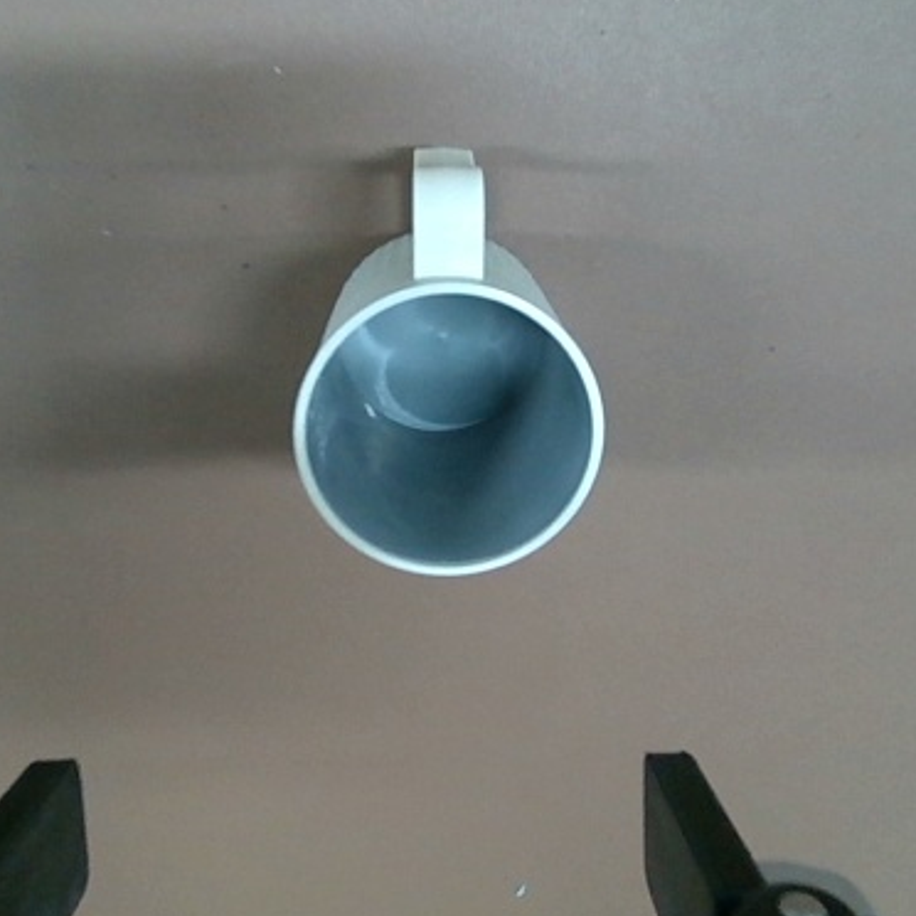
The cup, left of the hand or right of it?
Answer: right
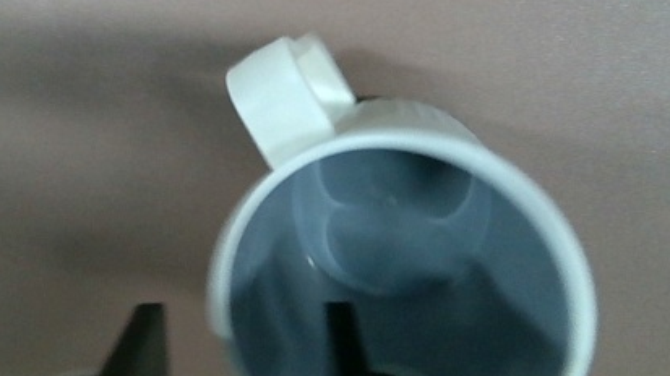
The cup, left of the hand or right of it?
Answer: right
